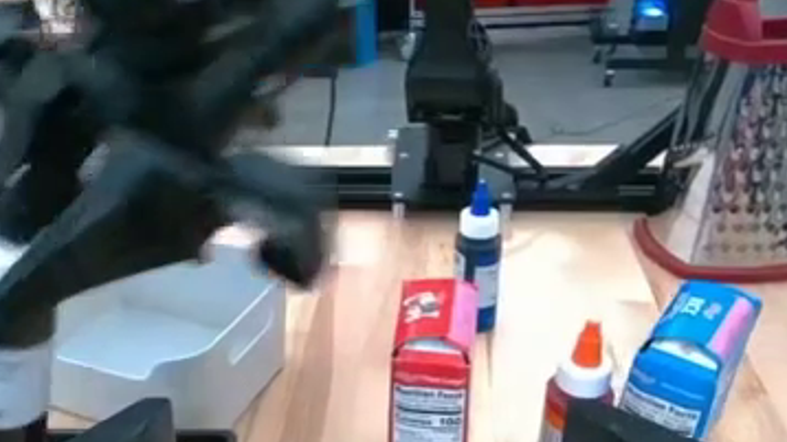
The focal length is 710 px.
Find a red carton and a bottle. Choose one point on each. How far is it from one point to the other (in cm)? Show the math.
Red carton: at (431, 341), depth ≈ 34.2 cm
Bottle: at (482, 238), depth ≈ 51.5 cm
Difference in the image plane ≈ 9.5 cm
Depth difference = 51.5 − 34.2 = 17.3 cm
Straight-line distance = √(difference in the image plane² + depth difference²) = √(9.5² + 17.3²) = 19.7 cm
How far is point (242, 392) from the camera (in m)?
0.486
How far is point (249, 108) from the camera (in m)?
0.262
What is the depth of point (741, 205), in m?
0.575
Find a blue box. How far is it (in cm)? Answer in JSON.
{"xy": [691, 350], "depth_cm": 32.1}
